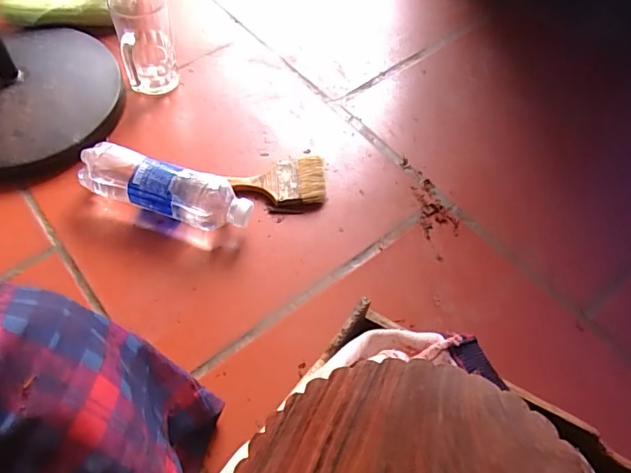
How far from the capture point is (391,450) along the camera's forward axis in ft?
0.78

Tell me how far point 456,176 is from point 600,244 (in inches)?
7.12

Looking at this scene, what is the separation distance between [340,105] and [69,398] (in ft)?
1.79

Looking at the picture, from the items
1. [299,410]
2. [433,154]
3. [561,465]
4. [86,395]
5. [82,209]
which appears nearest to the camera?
[561,465]

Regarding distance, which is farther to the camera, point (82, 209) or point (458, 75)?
point (458, 75)

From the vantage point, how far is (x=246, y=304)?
54.0 centimetres

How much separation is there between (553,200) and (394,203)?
0.20 meters

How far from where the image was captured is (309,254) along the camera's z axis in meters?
0.57

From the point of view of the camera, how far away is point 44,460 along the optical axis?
29.6cm

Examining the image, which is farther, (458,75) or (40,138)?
(458,75)

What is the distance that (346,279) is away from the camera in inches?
22.15

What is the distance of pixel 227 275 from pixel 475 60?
0.52 meters

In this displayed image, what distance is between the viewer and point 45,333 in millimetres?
313

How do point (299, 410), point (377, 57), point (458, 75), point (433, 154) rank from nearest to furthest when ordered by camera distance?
point (299, 410)
point (433, 154)
point (458, 75)
point (377, 57)

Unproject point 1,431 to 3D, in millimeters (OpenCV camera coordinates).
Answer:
(-191, 119, 285)

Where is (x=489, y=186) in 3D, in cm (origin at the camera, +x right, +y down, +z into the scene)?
(21.9, -6.3, 64.4)

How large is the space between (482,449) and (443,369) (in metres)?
0.04

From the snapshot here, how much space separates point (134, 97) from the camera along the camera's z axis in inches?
27.14

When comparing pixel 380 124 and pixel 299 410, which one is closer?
pixel 299 410

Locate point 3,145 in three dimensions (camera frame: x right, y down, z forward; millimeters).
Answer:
(-388, -113, 584)

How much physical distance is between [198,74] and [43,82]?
21.7 centimetres

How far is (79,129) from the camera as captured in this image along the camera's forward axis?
60.7 centimetres

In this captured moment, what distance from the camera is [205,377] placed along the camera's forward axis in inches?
19.03
